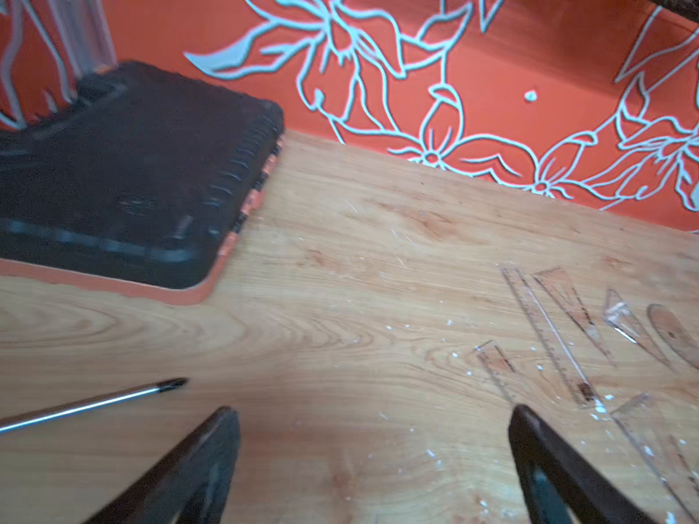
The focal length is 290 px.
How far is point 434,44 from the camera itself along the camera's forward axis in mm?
380

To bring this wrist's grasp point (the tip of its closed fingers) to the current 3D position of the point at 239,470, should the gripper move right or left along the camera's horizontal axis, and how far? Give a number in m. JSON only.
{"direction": "left", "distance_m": 0.071}

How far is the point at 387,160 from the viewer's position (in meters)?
0.466

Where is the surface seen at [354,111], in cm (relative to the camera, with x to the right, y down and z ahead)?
(0.9, -21.3, 43.8)

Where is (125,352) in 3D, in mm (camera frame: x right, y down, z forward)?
(-147, 55, 208)

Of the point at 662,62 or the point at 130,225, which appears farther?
the point at 662,62

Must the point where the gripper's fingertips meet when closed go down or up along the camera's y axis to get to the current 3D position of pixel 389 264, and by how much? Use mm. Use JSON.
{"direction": "up", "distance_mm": 45}

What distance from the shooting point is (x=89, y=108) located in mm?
273

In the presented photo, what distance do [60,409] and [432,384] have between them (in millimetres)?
238

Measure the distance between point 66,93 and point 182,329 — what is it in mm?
364

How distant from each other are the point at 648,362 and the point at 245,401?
1.342 ft

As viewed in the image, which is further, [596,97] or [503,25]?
[596,97]

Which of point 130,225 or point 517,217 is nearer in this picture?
point 130,225

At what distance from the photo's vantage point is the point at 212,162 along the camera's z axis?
10.38 inches

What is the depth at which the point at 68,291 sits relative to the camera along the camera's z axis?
0.742 ft

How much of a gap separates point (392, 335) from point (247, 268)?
14.1 cm

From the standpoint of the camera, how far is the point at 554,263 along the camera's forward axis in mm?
382

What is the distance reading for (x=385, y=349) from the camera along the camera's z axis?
0.249 meters

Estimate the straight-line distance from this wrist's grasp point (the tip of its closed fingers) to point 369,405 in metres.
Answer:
0.131

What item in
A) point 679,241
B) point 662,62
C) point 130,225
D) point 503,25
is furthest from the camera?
point 679,241

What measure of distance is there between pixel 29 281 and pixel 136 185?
9.4 cm

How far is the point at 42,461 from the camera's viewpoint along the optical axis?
0.555ft

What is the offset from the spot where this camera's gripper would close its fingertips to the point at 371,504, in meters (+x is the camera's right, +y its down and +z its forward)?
(0.006, 0.089, 0.084)

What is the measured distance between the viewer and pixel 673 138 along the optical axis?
0.466m

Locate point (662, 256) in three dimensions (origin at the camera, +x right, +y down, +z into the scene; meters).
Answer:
(0.537, -0.008, 0.461)

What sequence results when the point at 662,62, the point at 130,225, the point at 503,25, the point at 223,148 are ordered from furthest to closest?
the point at 662,62
the point at 503,25
the point at 223,148
the point at 130,225

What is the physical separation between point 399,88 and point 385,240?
229 millimetres
